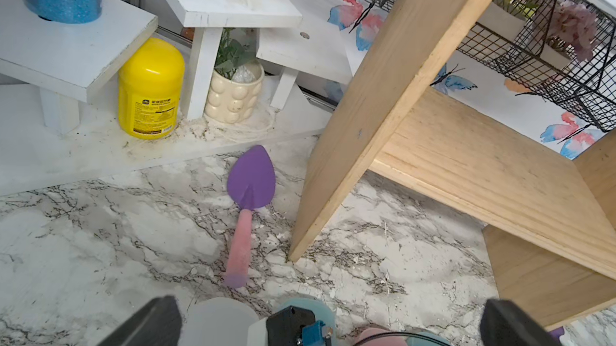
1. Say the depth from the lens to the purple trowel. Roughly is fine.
49 cm
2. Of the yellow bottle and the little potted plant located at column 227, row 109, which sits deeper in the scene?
the little potted plant
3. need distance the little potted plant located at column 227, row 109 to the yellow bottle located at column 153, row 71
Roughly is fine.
14 cm
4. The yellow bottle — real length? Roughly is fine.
13 cm
